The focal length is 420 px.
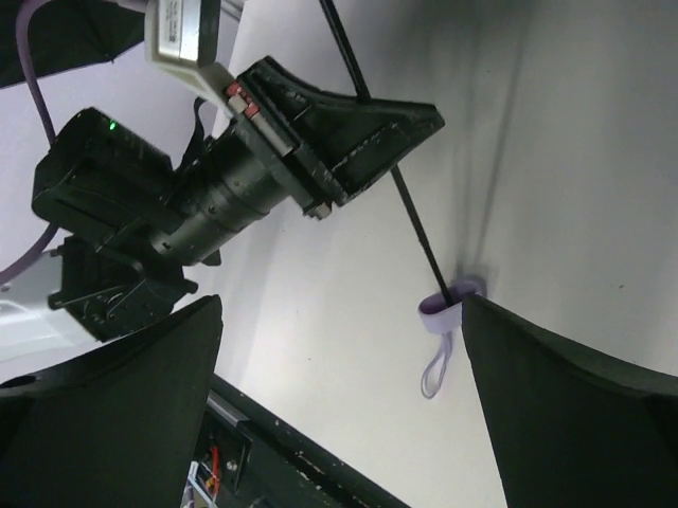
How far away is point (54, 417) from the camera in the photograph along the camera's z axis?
0.064 meters

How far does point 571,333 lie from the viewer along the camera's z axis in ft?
1.017

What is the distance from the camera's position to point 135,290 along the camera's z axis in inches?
11.39

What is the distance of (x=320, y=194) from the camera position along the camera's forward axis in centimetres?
26.9

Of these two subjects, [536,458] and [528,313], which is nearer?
[536,458]

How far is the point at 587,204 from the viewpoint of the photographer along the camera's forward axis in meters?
0.321

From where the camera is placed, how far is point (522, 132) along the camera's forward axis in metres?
0.373

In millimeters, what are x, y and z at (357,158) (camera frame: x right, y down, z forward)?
(12, -59, 267)

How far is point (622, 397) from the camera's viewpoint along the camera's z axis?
64 millimetres

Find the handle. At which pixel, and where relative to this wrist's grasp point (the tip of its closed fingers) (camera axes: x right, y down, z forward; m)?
(445, 311), offset (0.095, 0.037, 0.218)

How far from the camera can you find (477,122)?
1.345 feet

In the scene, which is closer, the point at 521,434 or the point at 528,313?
the point at 521,434

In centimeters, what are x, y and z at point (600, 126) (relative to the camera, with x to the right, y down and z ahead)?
(20.8, -9.8, 32.8)

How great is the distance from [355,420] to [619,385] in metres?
0.399

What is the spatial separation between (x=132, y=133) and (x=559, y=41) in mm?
360

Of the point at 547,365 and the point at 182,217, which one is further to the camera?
the point at 182,217

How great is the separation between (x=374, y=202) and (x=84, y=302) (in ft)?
1.015

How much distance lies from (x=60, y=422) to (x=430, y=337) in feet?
1.179
